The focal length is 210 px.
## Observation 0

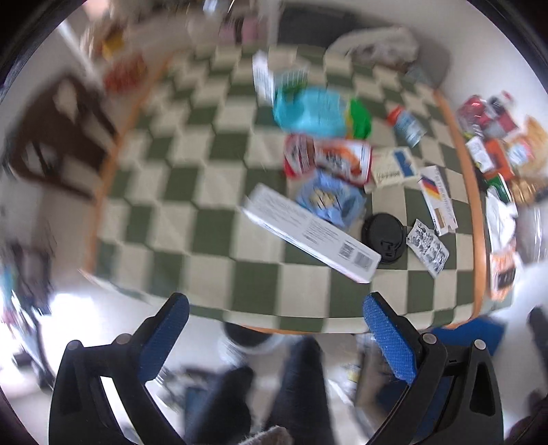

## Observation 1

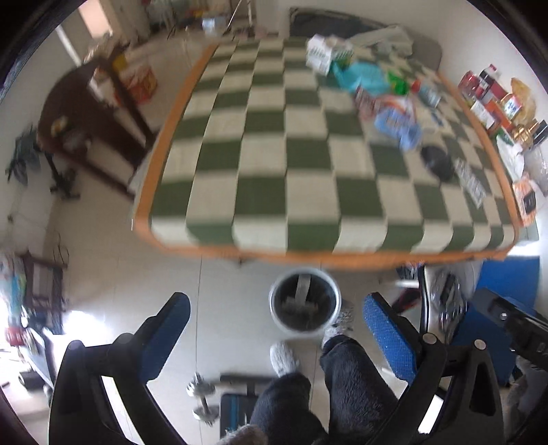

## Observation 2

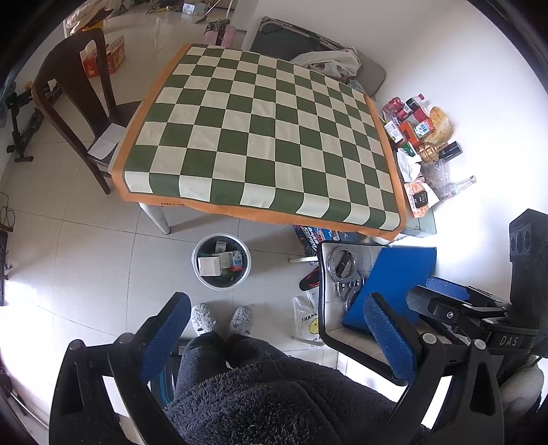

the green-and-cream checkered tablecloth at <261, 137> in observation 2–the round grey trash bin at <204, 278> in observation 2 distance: 585 millimeters
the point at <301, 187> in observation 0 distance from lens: 304 millimeters
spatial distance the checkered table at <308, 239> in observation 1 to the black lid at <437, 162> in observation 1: 309 millimeters
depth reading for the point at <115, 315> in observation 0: 956 millimeters
